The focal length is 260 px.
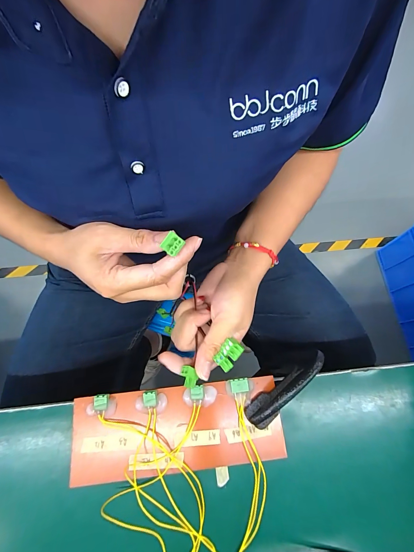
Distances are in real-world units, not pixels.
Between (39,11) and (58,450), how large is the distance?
0.327m

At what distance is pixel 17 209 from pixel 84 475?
26.9cm

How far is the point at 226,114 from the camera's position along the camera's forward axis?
0.660 feet

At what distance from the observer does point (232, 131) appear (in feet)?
0.687

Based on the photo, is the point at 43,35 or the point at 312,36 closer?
the point at 43,35

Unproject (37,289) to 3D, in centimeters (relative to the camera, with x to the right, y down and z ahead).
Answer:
(-69.2, 5.4, 107.3)

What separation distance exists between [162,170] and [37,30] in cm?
10.8

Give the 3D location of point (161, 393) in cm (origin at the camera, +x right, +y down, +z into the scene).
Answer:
(-4.5, 11.5, 25.8)

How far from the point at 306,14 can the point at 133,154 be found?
0.480 ft

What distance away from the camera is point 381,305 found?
1079mm

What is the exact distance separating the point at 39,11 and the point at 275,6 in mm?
134

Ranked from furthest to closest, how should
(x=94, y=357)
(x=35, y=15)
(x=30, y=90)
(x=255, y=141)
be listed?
(x=94, y=357) → (x=255, y=141) → (x=30, y=90) → (x=35, y=15)

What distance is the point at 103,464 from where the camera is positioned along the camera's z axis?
238 mm

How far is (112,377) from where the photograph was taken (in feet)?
1.525

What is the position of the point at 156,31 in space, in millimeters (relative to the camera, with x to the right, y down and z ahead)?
(-30, -145, 155)

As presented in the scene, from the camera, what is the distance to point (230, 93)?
19.2 centimetres

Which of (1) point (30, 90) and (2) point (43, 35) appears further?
(1) point (30, 90)

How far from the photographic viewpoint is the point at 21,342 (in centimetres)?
42.9

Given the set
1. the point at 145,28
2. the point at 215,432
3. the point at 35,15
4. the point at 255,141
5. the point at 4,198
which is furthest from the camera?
the point at 4,198

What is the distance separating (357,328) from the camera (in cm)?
46.3

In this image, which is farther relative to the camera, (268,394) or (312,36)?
(268,394)

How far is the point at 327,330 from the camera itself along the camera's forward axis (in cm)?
44.4

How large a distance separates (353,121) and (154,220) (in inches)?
9.60
